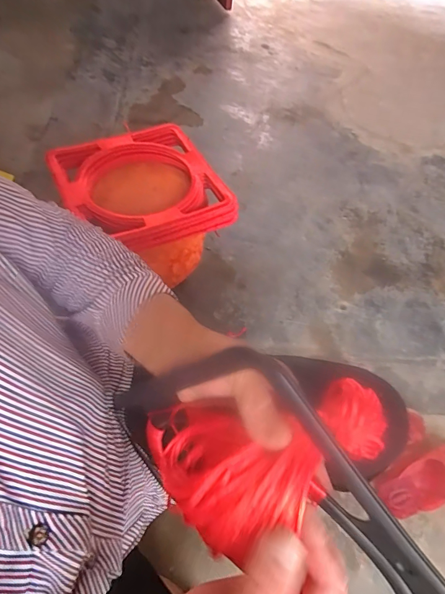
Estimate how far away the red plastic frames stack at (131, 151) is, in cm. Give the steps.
Opposite edges: (66, 207), (215, 173)
True span ≈ 34.8 cm
Span in pixels = √((215 - 66)² + (207 - 173)²) = 153 px
Focal length ≈ 380 px
Distance from the camera = focal length · true span / span in pixels = 380 · 34.8 / 153 = 86.4 cm
